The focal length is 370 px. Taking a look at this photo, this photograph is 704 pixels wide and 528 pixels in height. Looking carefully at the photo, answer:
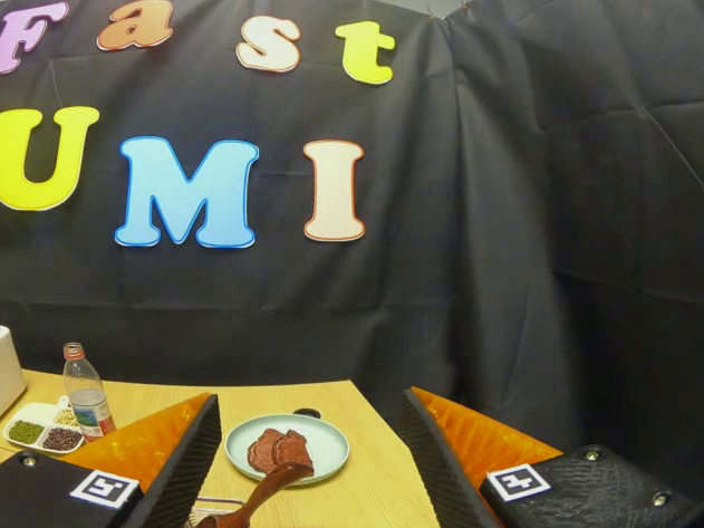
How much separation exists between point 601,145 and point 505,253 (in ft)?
1.26

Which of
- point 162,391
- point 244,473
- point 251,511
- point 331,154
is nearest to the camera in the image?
point 251,511

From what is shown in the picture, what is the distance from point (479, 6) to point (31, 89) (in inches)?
55.72

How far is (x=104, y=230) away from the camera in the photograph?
698 mm

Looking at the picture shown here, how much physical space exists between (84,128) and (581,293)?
1236mm

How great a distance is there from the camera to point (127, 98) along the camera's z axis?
0.68m

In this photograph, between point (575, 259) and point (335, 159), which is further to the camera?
point (335, 159)

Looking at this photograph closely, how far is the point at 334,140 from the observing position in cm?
88.0

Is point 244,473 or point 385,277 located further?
point 385,277

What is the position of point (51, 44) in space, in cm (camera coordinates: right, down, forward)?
(-81.7, -70.2, 53.3)

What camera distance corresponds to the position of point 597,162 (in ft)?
2.02

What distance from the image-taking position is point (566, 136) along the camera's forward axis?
67.8 cm

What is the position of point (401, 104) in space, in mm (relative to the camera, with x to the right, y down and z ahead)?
(154, -513, 930)

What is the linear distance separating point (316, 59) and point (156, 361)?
1.01 meters

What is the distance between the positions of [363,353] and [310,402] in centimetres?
28.4

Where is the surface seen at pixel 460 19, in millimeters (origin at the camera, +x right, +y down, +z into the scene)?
(416, -941, 922)

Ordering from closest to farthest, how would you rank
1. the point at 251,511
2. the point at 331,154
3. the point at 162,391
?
the point at 251,511 < the point at 162,391 < the point at 331,154

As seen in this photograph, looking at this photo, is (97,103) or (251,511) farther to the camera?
(97,103)

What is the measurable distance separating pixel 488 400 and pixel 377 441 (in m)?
0.37

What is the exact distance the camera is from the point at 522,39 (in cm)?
73.5

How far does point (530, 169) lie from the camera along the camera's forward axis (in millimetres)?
774

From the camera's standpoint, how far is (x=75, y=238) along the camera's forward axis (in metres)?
0.67

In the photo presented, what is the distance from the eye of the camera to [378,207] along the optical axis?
0.92 meters
